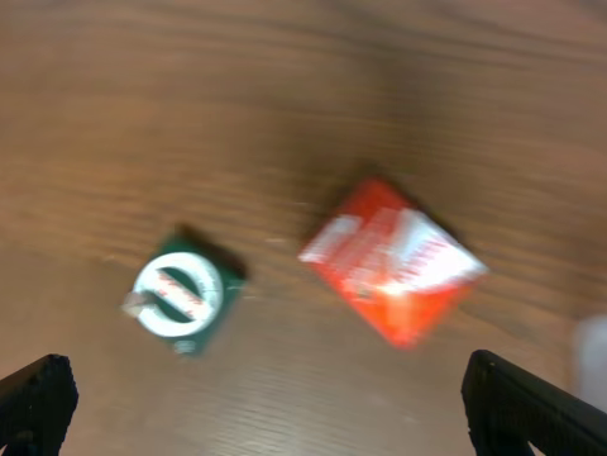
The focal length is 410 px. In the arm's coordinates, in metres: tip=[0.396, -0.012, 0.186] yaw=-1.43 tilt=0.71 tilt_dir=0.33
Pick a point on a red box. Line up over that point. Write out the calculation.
Red box: pixel (388, 259)
Where the gripper would land: (302, 344)
Gap right in the image ≈ 0.057 m
Gap up in the image ≈ 0.054 m
Image right, in the arm's axes = (cos(yaw), sin(yaw)) = (cos(-1.43), sin(-1.43)) = (0.140, -0.990)
Image up, in the arm's axes = (-sin(yaw), cos(yaw)) = (0.990, 0.140)
Move = gap right × image right + gap up × image up = 0.057 × (0.140, -0.990) + 0.054 × (0.990, 0.140) = (0.061, -0.049) m
New position = tip + move = (0.396, -0.012) + (0.061, -0.049) = (0.457, -0.061) m
Distance to move = √(0.061² + (-0.049)²) = 0.078 m
Lined up to begin with (within 0.02 m)? 0.078 ≥ 0.02, so no
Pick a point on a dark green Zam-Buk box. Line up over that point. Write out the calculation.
Dark green Zam-Buk box: pixel (189, 283)
Where the gripper would land: (302, 344)
Gap right in the image ≈ -0.075 m
Gap up in the image ≈ 0.040 m
Image right, in the arm's axes = (cos(yaw), sin(yaw)) = (cos(-1.43), sin(-1.43)) = (0.140, -0.990)
Image up, in the arm's axes = (-sin(yaw), cos(yaw)) = (0.990, 0.140)
Move = gap right × image right + gap up × image up = -0.075 × (0.140, -0.990) + 0.040 × (0.990, 0.140) = (0.029, 0.080) m
New position = tip + move = (0.396, -0.012) + (0.029, 0.080) = (0.425, 0.068) m
Distance to move = √(0.029² + 0.080²) = 0.085 m
Lined up to begin with (within 0.02 m)? 0.085 ≥ 0.02, so no
